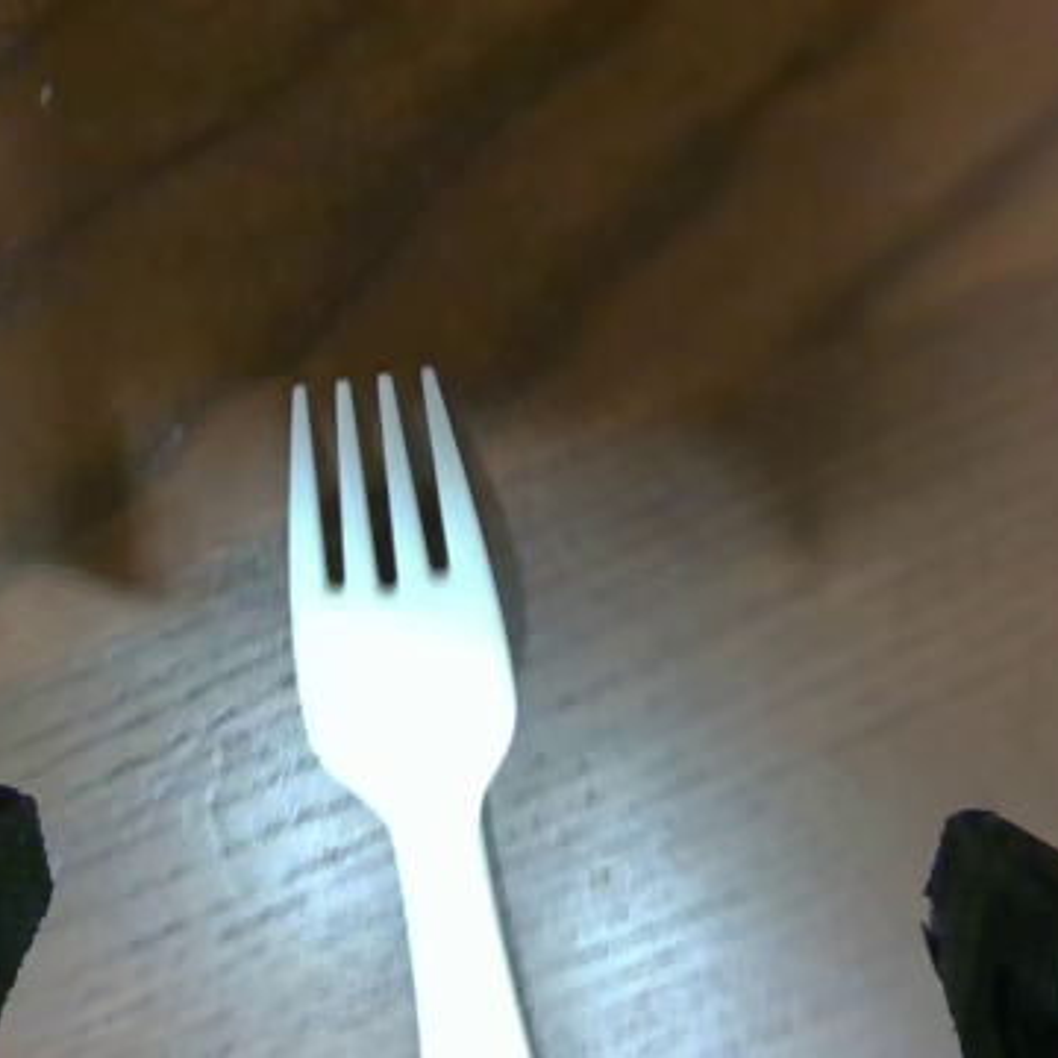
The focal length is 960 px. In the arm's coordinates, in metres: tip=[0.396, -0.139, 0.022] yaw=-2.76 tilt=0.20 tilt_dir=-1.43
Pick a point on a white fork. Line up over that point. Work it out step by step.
White fork: at (401, 645)
Where the gripper would land: (470, 761)
Offset right in the image ≈ -0.008 m
Offset up in the image ≈ 0.015 m
Image right, in the arm's axes = (cos(yaw), sin(yaw)) = (cos(-2.76), sin(-2.76)) = (-0.928, -0.372)
Image up, in the arm's axes = (-sin(yaw), cos(yaw)) = (0.372, -0.928)
Move = offset right × image right + offset up × image up = -0.008 × (-0.928, -0.372) + 0.015 × (0.372, -0.928) = (0.013, -0.011) m
Goal = tip + move = (0.396, -0.139) + (0.013, -0.011) = (0.409, -0.150) m
Length of the move = √(0.013² + (-0.011)²) = 0.017 m
Lined up before moving (within 0.02 m)? 0.017 < 0.02, so yes
